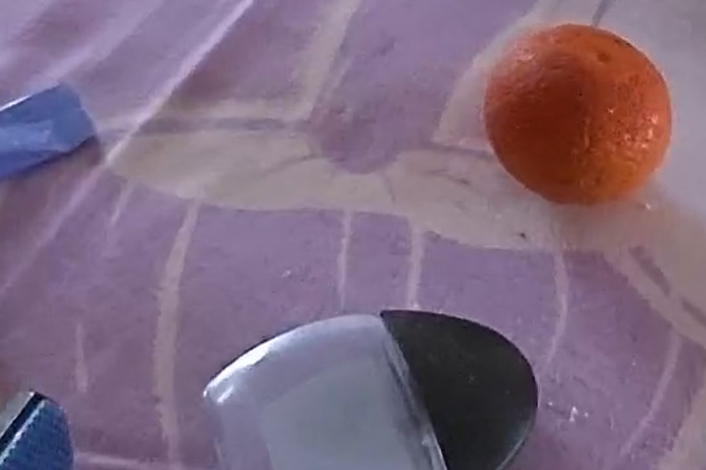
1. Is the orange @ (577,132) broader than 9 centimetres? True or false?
False
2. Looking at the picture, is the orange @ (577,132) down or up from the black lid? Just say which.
Up
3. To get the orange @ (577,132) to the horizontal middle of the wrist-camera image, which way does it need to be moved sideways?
Left
